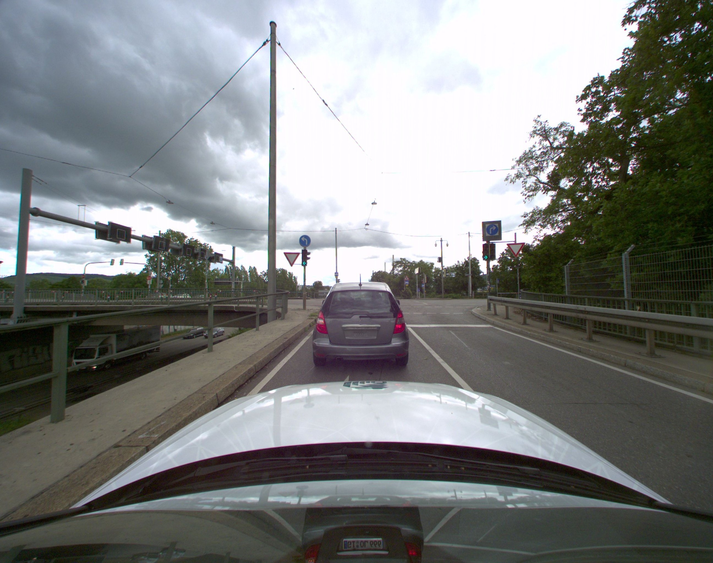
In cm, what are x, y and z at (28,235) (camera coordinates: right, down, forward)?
(-1907, -253, 1529)

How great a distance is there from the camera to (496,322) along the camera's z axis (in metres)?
9.76

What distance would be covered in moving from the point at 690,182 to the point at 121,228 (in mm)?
30455

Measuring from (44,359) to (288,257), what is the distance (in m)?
34.7

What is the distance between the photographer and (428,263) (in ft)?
187

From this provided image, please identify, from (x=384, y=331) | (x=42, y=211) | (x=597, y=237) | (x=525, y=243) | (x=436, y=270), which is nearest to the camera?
(x=384, y=331)

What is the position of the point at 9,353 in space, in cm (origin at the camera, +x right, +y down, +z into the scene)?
(-3356, 693, 2545)

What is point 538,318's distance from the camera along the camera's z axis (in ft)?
33.0

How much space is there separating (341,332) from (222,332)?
1979 inches

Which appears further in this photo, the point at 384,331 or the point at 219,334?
the point at 219,334

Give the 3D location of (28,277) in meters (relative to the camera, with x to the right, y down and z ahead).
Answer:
(-19.01, -0.12, 15.22)

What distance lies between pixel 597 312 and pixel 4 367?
44.0 m

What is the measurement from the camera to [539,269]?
13.9 m

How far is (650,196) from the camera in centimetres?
807

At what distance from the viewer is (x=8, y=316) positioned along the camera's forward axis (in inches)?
626

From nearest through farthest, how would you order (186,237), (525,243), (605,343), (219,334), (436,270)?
(605,343)
(525,243)
(219,334)
(436,270)
(186,237)

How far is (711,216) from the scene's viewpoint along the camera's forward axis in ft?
34.5

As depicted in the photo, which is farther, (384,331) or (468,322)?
(468,322)

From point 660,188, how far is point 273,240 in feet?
39.6

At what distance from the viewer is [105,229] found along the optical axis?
1986cm

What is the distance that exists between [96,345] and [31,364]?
7.87 metres

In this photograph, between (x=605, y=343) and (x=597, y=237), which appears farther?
(x=597, y=237)

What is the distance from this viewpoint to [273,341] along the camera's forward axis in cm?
622
